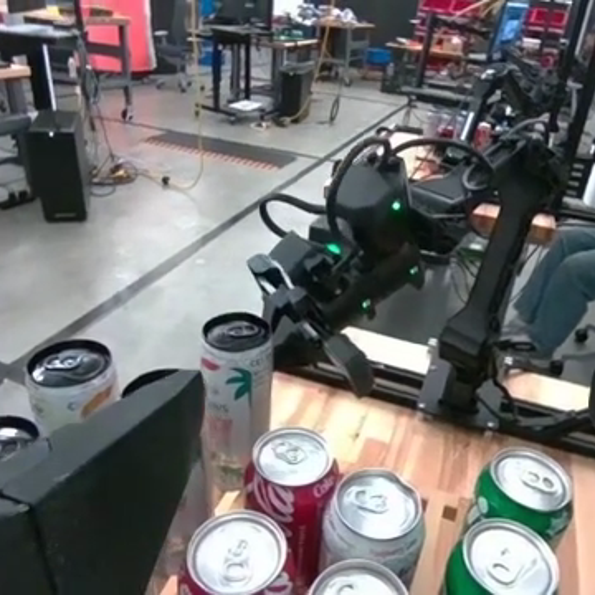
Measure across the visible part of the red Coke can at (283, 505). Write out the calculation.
Real span ≈ 5.1 cm
Edge pixels: (246, 498), (322, 514)
Apparent span = sqrt((322 - 246)^2 + (514 - 498)^2) = 78 px
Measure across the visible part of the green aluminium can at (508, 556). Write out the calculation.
Real span ≈ 6.1 cm
Edge pixels: (450, 556), (554, 556)
Apparent span = 554 - 450 = 104 px
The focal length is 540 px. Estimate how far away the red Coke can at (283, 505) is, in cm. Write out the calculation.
Distance from the camera = focal length * real span / apparent span = 540 * 5.1 / 78 = 35.3 cm
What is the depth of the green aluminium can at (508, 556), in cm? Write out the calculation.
Distance from the camera = focal length * real span / apparent span = 540 * 6.1 / 104 = 31.7 cm
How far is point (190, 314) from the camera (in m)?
2.71
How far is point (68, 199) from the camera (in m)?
3.48
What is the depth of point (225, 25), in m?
5.43
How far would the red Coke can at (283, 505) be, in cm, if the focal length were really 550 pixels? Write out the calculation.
Distance from the camera = focal length * real span / apparent span = 550 * 5.1 / 78 = 36.0 cm
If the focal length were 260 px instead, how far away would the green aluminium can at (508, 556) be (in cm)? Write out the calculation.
Distance from the camera = focal length * real span / apparent span = 260 * 6.1 / 104 = 15.2 cm
